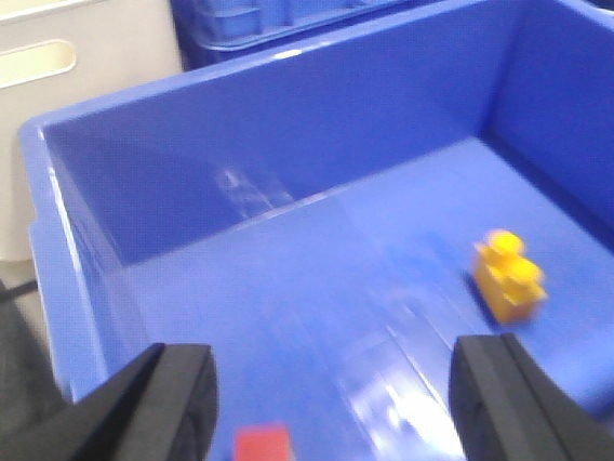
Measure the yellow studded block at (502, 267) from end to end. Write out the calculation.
True size: about 7.2 cm
Endpoints: (486, 237), (530, 317)
Size in the image = sqrt((530 - 486)^2 + (317 - 237)^2) = 91 px
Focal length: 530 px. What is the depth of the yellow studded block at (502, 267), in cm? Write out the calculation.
Depth = focal length * true size / size in the image = 530 * 7.2 / 91 = 41.9 cm
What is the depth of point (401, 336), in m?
0.435
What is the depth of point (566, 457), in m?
0.077
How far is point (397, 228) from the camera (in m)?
0.519
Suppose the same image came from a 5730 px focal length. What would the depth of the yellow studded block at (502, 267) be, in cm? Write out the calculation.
Depth = focal length * true size / size in the image = 5730 * 7.2 / 91 = 453.4 cm
